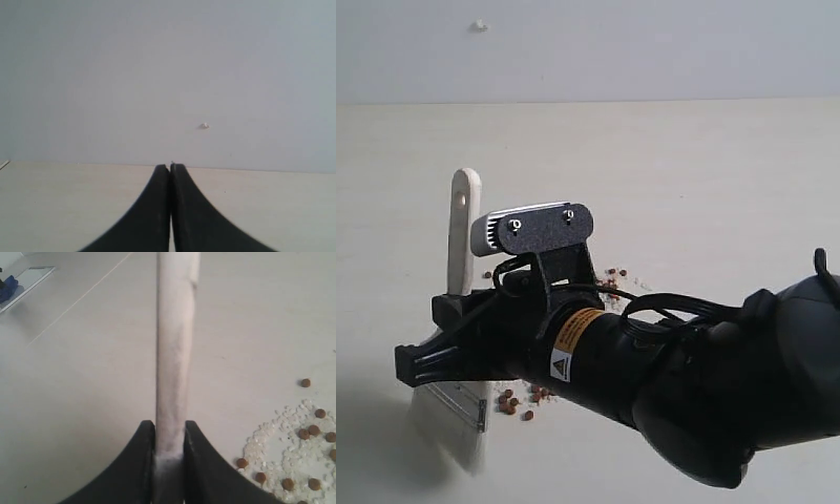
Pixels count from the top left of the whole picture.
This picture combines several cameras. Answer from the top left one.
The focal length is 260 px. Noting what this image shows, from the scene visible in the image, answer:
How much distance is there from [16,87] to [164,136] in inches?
15.01

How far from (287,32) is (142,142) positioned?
43.6 centimetres

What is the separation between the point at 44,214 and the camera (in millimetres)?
501

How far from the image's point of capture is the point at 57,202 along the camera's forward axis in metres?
0.541

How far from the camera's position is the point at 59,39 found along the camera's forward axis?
0.589 metres

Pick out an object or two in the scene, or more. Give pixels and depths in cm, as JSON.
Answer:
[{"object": "wall", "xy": [157, 63], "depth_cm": 61.1}]

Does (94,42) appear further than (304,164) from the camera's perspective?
No

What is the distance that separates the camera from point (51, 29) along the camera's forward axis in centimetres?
58.0

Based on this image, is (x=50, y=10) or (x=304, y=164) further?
(x=304, y=164)

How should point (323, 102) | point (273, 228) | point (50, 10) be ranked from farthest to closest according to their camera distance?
point (323, 102), point (50, 10), point (273, 228)

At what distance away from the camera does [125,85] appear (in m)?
0.629

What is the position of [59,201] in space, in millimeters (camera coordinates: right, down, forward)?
(-224, 183, 545)

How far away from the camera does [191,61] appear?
60.8 centimetres

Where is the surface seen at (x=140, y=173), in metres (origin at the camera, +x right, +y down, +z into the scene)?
(-0.071, 0.156, 0.683)

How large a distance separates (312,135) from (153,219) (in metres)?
0.723

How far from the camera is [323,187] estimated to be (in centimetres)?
67.0

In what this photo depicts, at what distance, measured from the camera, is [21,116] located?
0.659 m

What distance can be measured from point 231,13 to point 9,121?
1.969ft
